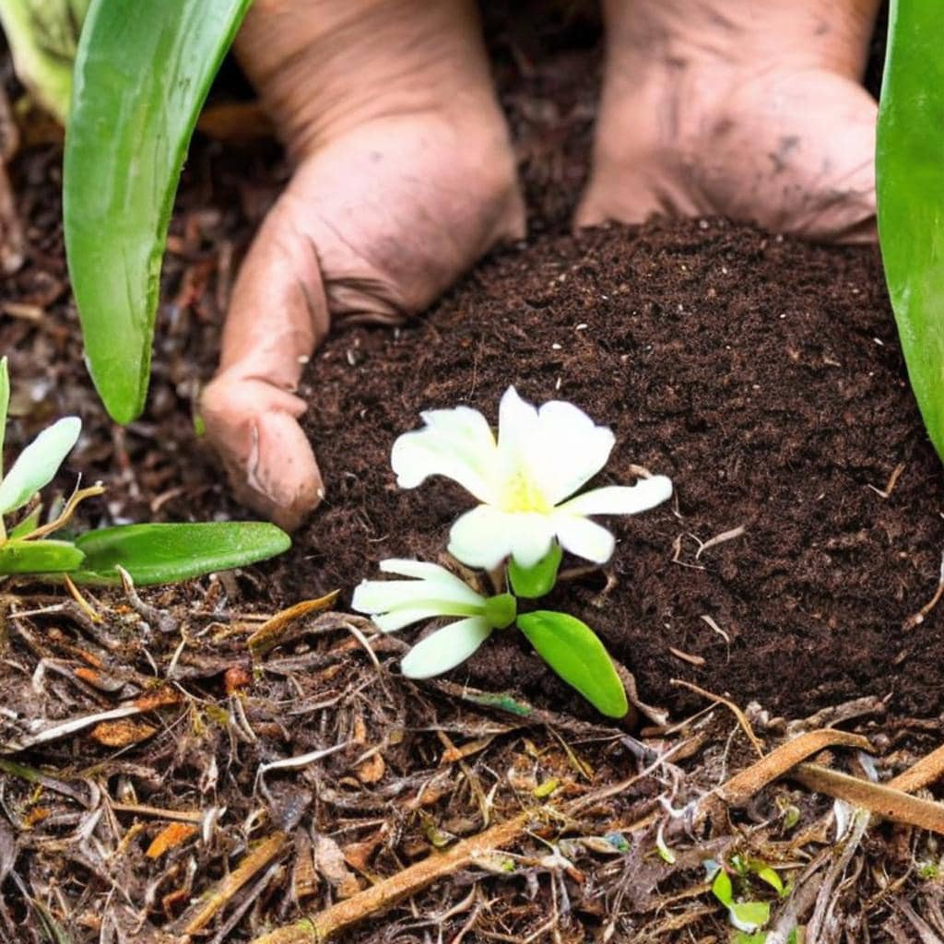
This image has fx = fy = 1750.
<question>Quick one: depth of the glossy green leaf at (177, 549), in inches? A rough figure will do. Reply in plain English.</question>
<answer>Approximately 19 inches.</answer>
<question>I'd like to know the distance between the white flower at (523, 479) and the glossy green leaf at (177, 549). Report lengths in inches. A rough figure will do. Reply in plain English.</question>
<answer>It comes to 4 inches.</answer>
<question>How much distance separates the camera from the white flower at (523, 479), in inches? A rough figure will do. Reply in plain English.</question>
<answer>17 inches, roughly.</answer>
